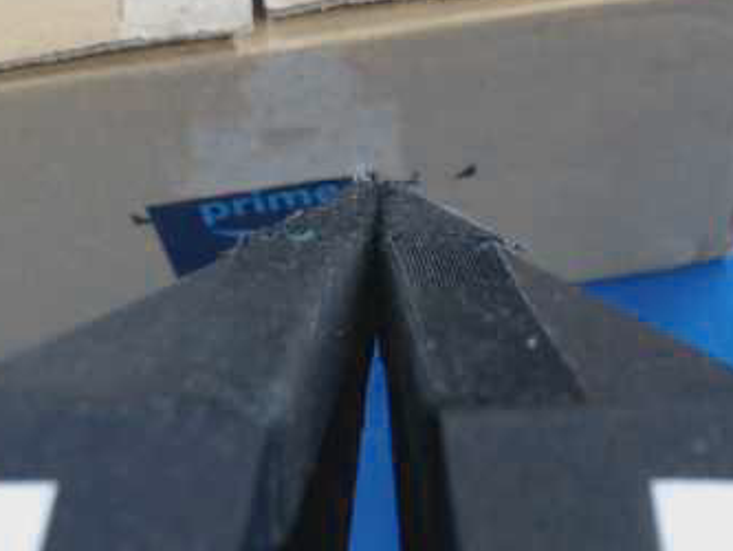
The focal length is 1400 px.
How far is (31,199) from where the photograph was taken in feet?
0.935

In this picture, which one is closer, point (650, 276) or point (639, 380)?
point (639, 380)

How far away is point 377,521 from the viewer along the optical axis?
0.304 m

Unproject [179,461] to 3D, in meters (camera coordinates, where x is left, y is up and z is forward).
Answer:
(0.009, -0.009, 0.071)

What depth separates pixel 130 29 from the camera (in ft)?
0.841

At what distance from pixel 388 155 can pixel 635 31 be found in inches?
2.21

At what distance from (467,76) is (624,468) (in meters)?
0.205

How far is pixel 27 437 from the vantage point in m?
0.072

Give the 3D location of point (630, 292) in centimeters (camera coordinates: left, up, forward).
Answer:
(-6.3, -0.4, 33.3)

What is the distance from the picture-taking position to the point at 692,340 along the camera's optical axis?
325 mm

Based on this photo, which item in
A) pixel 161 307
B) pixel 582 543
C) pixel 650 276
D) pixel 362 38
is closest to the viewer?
pixel 582 543

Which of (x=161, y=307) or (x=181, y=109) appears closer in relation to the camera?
(x=161, y=307)

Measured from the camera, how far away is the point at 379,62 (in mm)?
263

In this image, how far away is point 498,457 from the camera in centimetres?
7.1

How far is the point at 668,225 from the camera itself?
1.053 feet

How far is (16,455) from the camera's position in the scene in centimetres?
7.1

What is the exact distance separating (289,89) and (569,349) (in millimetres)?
184

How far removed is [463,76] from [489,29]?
0.013 meters

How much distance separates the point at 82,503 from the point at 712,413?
3.3 cm

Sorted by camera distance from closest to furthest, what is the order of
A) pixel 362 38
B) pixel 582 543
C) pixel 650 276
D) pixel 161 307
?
1. pixel 582 543
2. pixel 161 307
3. pixel 362 38
4. pixel 650 276

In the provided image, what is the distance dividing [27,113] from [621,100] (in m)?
0.117

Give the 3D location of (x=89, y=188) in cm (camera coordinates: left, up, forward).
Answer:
(5.6, 1.8, 28.4)

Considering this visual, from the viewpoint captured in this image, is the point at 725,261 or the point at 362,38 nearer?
the point at 362,38
